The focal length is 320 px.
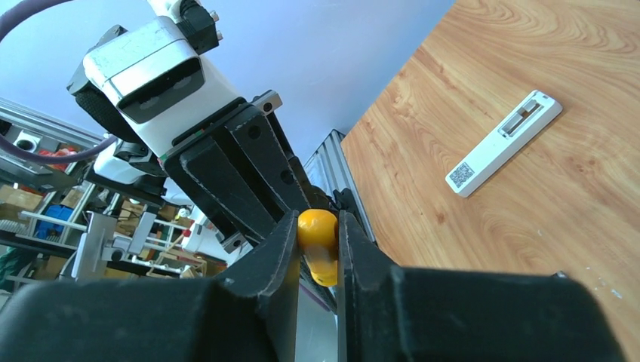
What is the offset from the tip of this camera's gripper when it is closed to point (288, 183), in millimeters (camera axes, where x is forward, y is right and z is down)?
(42, -11, -15)

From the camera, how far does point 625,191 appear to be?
0.289 m

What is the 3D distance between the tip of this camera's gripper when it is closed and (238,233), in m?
0.098

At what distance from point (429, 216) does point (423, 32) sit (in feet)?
1.364

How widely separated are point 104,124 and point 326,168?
1.861 ft

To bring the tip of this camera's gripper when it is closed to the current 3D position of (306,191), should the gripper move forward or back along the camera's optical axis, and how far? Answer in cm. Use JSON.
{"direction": "forward", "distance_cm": 8.1}

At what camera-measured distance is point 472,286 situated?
0.109 feet

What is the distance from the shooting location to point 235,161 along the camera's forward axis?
0.602 ft

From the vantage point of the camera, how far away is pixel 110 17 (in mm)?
566

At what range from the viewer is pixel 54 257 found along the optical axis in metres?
3.608

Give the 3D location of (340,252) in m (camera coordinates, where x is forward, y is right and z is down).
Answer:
(0.098, 0.007, 0.022)

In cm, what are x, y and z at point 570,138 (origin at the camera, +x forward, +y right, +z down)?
(34.3, 27.2, -4.4)

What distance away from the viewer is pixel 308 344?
57.0cm

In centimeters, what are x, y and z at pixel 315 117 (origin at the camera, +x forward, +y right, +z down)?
(77.8, -0.2, -14.9)

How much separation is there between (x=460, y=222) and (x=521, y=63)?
8.98 inches

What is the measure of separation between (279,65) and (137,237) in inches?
21.55

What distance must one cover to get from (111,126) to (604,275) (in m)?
0.420

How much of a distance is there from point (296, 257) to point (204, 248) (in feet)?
3.026

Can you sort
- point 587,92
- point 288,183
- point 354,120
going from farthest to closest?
point 354,120, point 587,92, point 288,183

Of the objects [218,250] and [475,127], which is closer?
[475,127]

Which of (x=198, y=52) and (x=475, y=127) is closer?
(x=198, y=52)

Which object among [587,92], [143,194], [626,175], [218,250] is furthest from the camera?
[218,250]

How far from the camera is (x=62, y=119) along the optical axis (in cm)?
67.6

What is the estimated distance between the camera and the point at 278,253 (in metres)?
0.093

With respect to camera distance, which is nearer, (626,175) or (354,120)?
(626,175)

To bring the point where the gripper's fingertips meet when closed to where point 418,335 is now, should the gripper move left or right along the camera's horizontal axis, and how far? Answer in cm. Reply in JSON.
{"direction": "right", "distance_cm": 1.6}

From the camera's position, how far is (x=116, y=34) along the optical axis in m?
0.148
